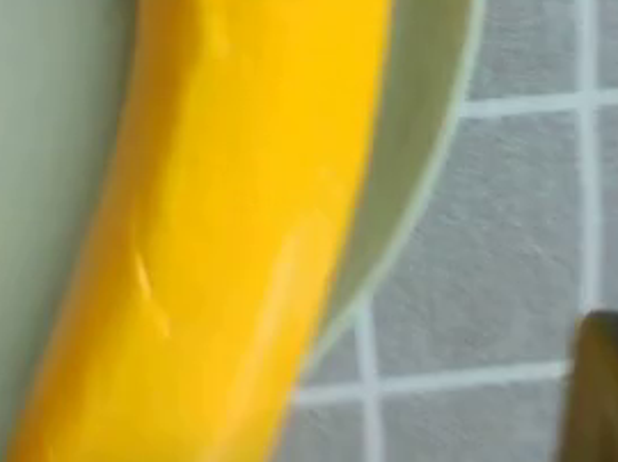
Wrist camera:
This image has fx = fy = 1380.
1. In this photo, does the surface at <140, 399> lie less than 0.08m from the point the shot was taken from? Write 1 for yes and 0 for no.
0
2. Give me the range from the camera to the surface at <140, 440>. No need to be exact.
17cm.
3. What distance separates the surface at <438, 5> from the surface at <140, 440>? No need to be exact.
7cm.
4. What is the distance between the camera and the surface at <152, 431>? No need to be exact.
17cm.
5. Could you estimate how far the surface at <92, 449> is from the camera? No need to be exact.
17cm.
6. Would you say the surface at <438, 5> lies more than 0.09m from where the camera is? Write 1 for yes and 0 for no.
1
